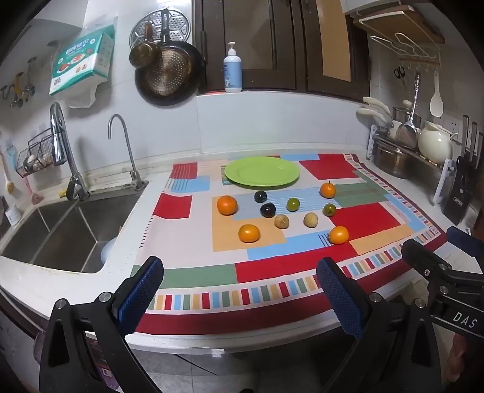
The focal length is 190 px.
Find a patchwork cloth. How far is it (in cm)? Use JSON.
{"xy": [272, 272], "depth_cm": 26.0}
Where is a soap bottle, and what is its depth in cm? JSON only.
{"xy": [232, 71], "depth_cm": 48.6}
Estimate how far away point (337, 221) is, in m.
0.35
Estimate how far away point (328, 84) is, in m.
0.58
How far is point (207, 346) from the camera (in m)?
0.17
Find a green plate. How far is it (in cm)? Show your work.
Pixel: (262, 171)
Edge pixels: (224, 172), (299, 172)
Span in the image = 299 − 224 = 75 px
Actual span ≈ 21.8 cm
Distance from the camera = focal length × actual span ÷ span in the image = 190 × 21.8 ÷ 75 = 55.2 cm
